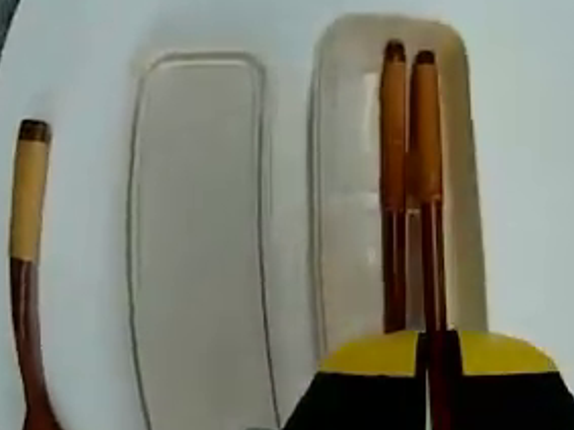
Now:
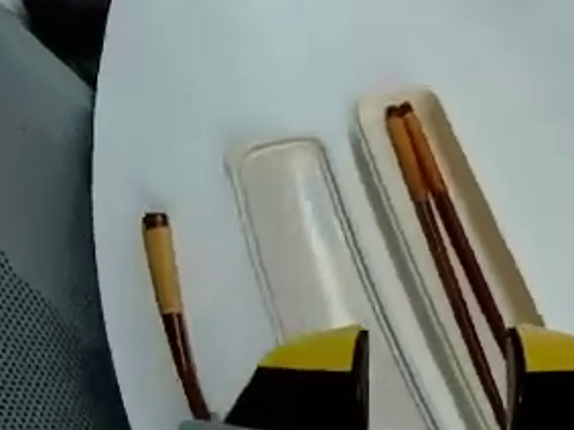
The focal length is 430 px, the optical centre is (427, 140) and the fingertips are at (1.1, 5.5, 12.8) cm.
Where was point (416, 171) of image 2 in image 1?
[404, 139]
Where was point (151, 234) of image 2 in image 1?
[24, 148]
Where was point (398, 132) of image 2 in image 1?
[395, 81]
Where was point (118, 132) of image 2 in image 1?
[45, 1]
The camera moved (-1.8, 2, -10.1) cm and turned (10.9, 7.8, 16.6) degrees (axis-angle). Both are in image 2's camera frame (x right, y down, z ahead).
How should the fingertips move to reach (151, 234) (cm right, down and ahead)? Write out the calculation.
Match in image 1: (24, 148)
Lens distortion: too large to triangulate
Estimated depth ≈ 18.6 cm
Right of the camera ≈ -14.3 cm
Down from the camera ≈ 4.9 cm
Offset = (right, down, depth) - fingertips = (-14.3, 4.9, 18.6) - (1.1, 5.5, 12.8) = (-15.4, -0.6, 5.8) cm
Is that point where the fingertips would close? no
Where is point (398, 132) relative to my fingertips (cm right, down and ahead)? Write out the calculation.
Match in image 1: (395, 81)
Lens distortion: small
With the camera's turn undone = (395, 81) rotated by (-10.9, -7.8, -16.6) degrees = (332, 182)
Shift in x = 332 - 398 = -66 px
Pixels from centre = 332 - 427 = -95 px
Depth = (focal length × move right - pixels from centre × move ahead) / shift = (430 × (-1.8) - (-95) × (-10.1)) / (-66) = (-774 - 959.5) / (-66) = -1733.5 / (-66) = 26.3 cm
Right of the camera = (x - centre x) × depth / focal length = (398 - 427) × 26.3 / 430 = -1.8 cm
Down from the camera = (y - centre y) × depth / focal length = (132 - 140) × 26.3 / 430 = -0.5 cm
Offset = (right, down, depth) - fingertips = (-1.8, -0.5, 26.3) - (1.1, 5.5, 12.8) = (-2.9, -6.0, 13.5) cm
Is that point where the fingertips would close? no
